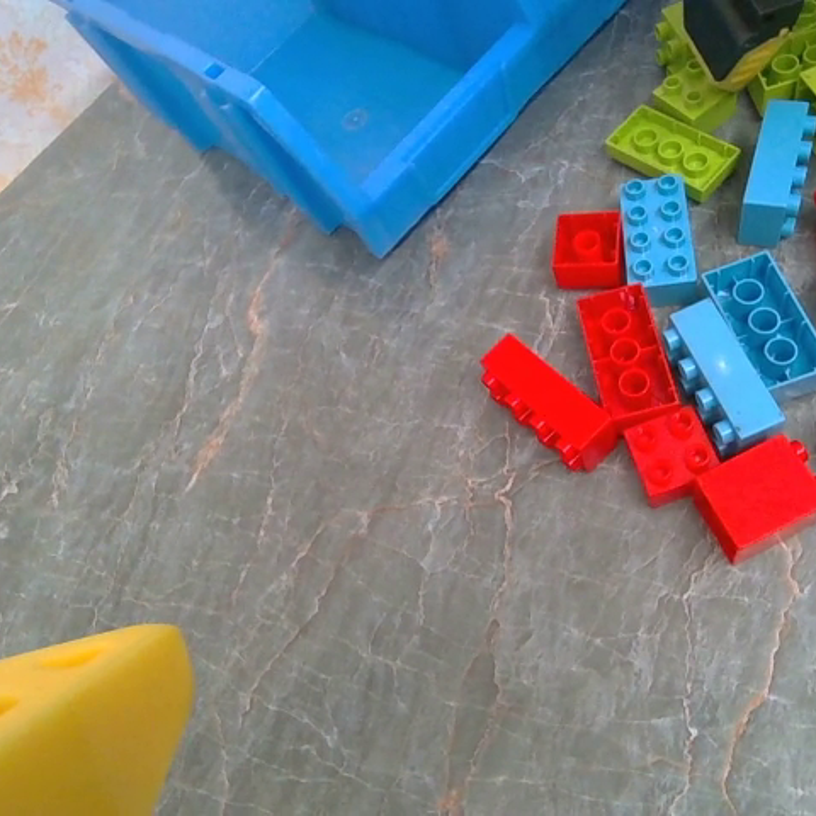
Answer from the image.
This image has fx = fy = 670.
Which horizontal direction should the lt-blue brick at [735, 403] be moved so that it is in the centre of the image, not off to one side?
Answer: left
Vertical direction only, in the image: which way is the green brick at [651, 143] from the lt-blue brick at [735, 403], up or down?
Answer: up
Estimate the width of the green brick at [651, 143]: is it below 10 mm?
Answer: no
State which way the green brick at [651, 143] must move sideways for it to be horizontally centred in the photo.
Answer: left
